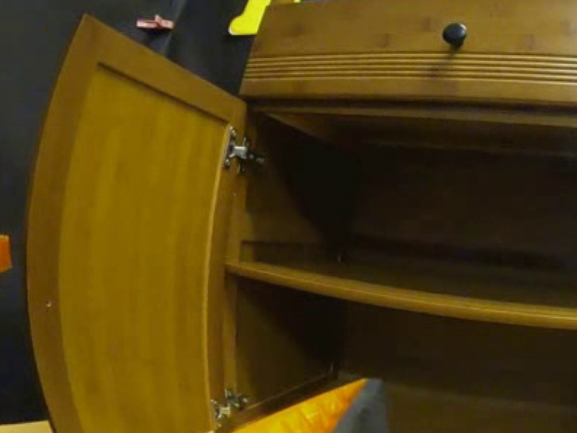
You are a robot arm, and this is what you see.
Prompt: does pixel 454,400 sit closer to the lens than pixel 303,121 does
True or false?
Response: False.

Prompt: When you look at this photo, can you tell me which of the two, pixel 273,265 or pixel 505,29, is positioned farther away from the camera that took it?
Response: pixel 273,265

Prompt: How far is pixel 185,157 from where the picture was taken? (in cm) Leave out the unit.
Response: 50.0

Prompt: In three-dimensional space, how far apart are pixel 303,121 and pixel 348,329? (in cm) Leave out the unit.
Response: 45.0

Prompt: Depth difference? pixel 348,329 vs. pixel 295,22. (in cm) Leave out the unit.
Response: 28.6

